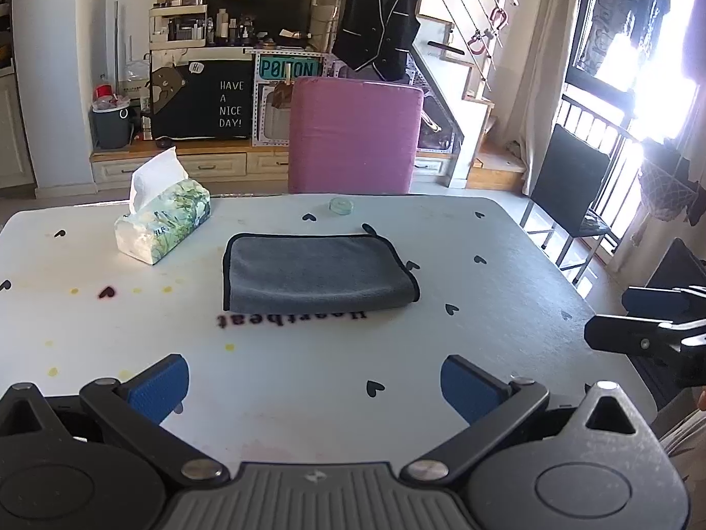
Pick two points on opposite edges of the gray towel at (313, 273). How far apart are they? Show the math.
Real size ≈ 29.3 cm
Edges: (223, 273), (411, 273)
Size in the image = 411 − 223 = 188 px
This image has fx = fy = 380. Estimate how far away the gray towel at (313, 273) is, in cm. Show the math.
Distance = focal length × real size / size in the image = 380 × 29.3 / 188 = 59.2 cm
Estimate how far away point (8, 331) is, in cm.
43.4
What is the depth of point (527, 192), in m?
2.690
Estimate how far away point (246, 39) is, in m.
1.837
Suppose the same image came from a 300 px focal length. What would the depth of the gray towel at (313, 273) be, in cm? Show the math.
Distance = focal length × real size / size in the image = 300 × 29.3 / 188 = 46.8 cm
